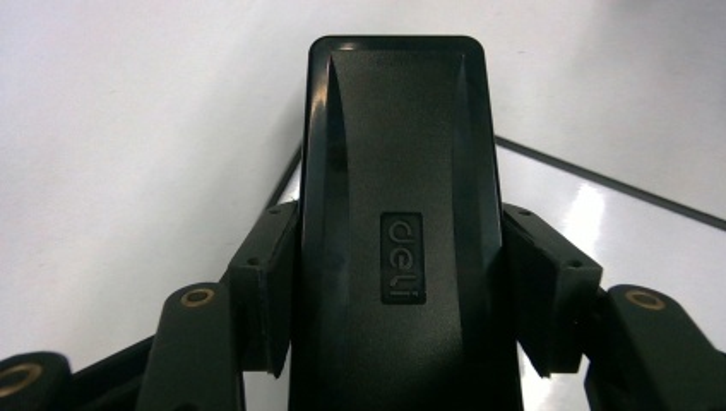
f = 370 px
Operator: what is distance of pixel (524, 262) to the camera
Robot: 73 millimetres.
Operator: Find the depth of pixel (240, 214).
Robot: 130 millimetres.
Operator: Tell me the distance from the viewpoint to pixel (706, 74).
Robot: 132 millimetres.
